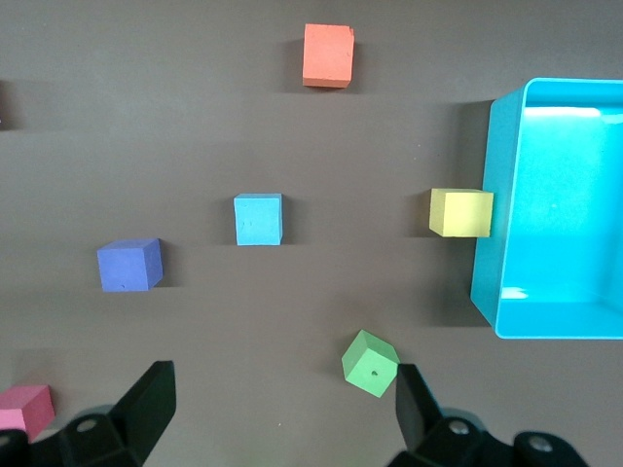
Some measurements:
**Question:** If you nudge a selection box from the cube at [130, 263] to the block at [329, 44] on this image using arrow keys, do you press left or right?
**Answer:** Right

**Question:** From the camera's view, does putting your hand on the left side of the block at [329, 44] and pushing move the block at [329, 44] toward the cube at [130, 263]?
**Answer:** No

